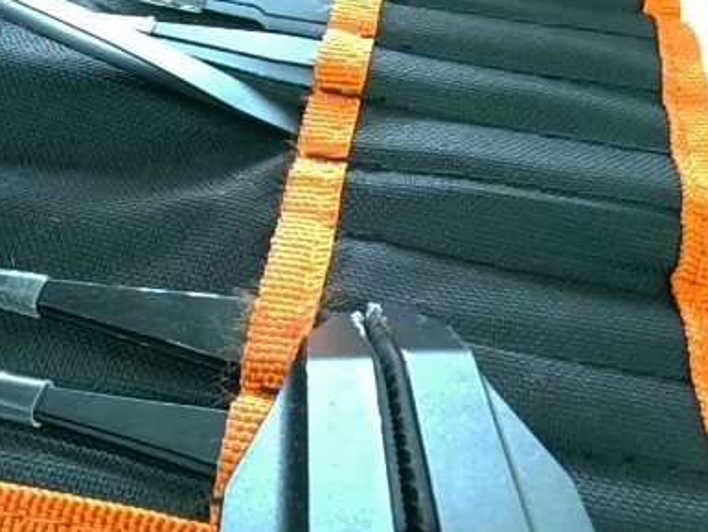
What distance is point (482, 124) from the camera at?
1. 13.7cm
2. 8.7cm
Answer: 1.
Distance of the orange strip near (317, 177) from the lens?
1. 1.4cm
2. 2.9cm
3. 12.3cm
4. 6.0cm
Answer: 3.
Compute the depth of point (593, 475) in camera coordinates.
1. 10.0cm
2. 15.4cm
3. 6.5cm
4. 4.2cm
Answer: 1.
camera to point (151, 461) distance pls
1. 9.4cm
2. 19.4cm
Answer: 1.
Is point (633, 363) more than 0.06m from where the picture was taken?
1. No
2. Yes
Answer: 2.
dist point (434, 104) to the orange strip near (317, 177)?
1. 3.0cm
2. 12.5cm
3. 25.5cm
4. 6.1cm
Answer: 1.
